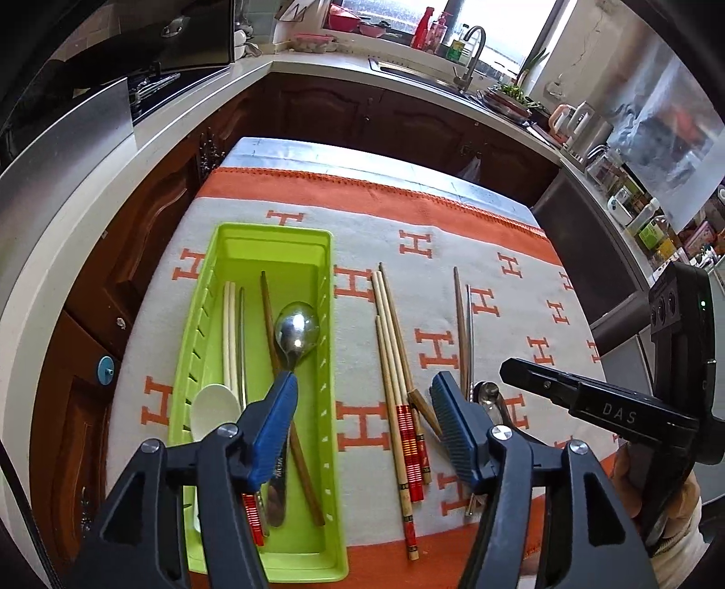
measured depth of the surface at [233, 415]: 181 mm
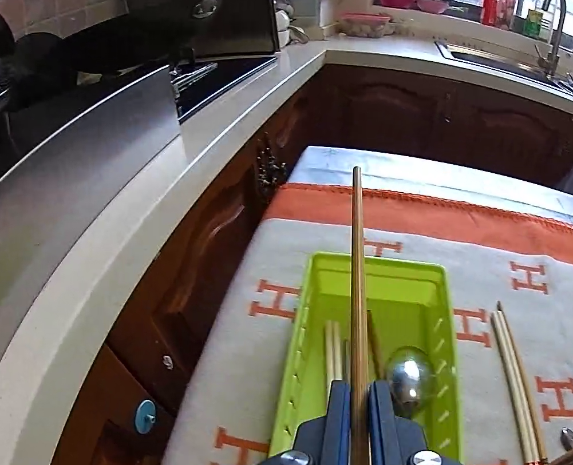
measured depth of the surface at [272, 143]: 614 mm
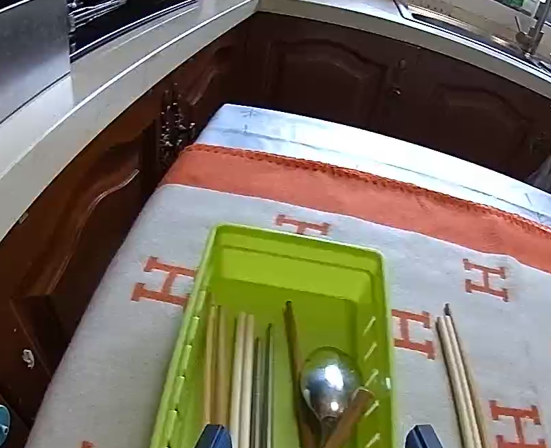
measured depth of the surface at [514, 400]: 253 mm
